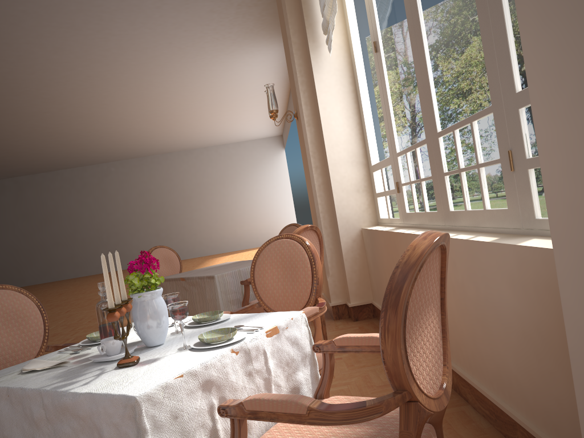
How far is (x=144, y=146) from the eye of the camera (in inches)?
657

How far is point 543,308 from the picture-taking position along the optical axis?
5.12ft

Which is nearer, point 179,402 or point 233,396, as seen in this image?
point 179,402

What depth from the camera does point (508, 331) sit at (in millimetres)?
1831

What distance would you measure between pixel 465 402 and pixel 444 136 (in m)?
1.31

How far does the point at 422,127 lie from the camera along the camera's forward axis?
9.42 feet

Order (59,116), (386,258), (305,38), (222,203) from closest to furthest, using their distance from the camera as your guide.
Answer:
(386,258) → (305,38) → (59,116) → (222,203)

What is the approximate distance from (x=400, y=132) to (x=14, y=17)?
5.49 meters

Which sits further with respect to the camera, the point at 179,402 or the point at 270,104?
the point at 270,104

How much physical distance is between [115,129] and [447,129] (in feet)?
40.8

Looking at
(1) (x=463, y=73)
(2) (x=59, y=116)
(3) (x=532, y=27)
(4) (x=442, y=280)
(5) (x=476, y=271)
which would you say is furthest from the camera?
(2) (x=59, y=116)

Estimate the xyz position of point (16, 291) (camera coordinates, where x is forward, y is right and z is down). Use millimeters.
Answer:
(2214, -1205, 291)

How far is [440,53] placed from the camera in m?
2.44

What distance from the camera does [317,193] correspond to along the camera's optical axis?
458 centimetres

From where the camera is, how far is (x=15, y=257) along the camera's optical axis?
1854cm

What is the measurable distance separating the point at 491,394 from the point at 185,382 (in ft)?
4.54

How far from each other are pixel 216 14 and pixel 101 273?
1379 centimetres

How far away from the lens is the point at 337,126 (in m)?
4.40

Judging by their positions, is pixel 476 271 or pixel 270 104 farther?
pixel 270 104

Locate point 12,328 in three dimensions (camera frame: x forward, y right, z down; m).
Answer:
(2.14, -1.18, 0.44)

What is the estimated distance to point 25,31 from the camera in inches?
266

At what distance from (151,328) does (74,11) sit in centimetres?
616

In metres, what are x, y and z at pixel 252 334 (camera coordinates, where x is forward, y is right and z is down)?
(1.54, -0.12, 0.33)
